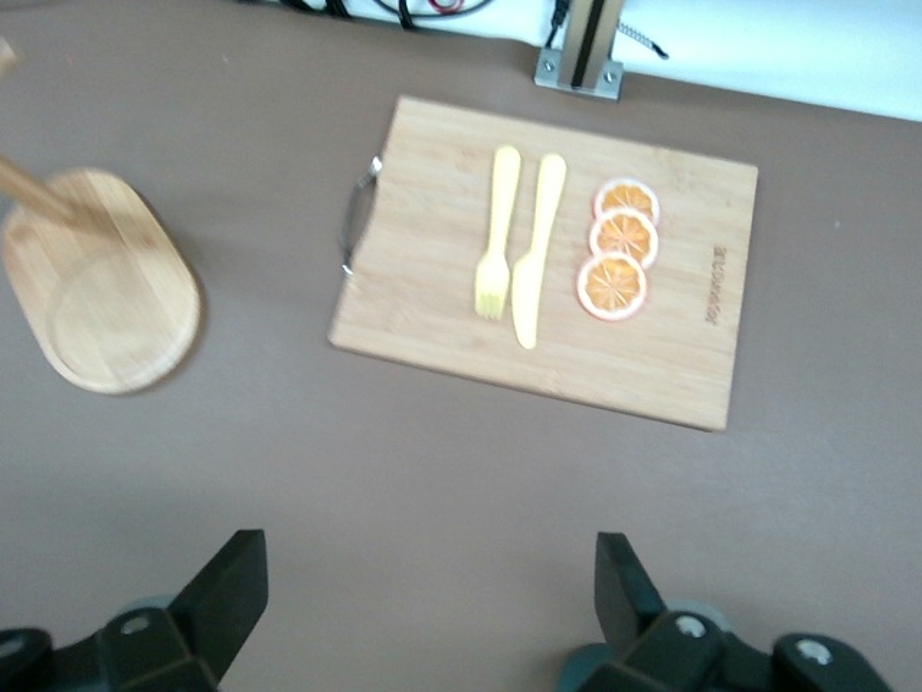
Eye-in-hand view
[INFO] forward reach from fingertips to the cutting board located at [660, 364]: 29 centimeters
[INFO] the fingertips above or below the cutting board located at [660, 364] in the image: Below
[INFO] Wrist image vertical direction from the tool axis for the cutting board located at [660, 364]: Up
